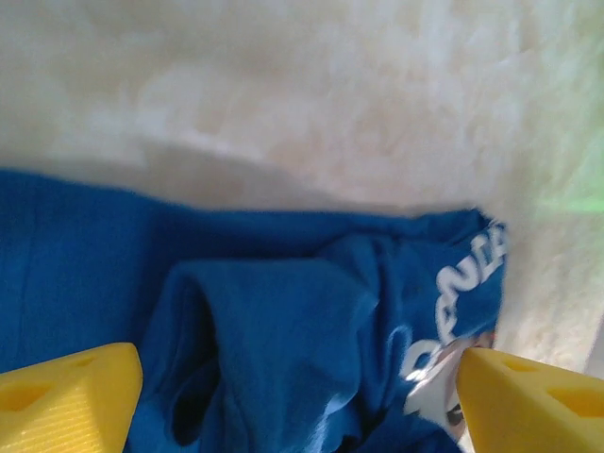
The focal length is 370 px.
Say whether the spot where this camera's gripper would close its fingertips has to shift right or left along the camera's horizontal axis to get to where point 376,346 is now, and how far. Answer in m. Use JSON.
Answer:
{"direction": "right", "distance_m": 0.042}

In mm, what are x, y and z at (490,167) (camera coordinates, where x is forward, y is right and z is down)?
(287, 151, -48)

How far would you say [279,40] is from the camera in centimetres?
16.1

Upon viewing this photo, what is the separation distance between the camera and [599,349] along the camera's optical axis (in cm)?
67.3

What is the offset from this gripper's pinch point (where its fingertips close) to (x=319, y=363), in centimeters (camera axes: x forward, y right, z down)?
(3.8, 0.8, 1.4)

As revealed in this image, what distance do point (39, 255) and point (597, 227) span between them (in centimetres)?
59.6

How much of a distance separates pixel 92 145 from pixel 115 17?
0.044m

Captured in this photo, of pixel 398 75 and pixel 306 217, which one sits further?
pixel 398 75

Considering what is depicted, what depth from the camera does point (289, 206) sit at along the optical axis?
18.6 cm

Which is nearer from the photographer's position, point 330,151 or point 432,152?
point 330,151

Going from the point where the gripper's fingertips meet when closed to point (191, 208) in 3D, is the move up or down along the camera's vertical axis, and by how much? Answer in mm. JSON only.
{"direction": "up", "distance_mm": 43}

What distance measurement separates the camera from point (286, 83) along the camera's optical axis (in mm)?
168

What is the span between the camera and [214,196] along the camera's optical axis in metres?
0.162

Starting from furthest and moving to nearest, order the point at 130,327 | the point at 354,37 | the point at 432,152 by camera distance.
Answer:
the point at 432,152, the point at 354,37, the point at 130,327

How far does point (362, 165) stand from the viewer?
8.20 inches

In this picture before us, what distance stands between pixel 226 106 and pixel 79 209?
70mm

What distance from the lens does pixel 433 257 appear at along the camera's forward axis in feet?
0.735

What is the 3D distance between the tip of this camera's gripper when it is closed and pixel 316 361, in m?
0.041

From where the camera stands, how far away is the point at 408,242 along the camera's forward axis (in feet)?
0.720

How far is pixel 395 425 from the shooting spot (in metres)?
0.210

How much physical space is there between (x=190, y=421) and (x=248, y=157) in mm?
109

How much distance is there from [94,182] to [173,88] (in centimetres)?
4.6

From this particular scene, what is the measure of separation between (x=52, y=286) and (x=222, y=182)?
0.075 metres

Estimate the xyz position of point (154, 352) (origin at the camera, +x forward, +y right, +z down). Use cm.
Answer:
(13.3, -5.1, 4.4)

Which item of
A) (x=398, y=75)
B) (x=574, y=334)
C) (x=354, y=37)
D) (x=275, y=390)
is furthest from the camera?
(x=574, y=334)

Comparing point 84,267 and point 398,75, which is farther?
point 398,75

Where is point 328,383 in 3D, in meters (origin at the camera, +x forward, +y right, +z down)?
(0.130, 0.012, 0.054)
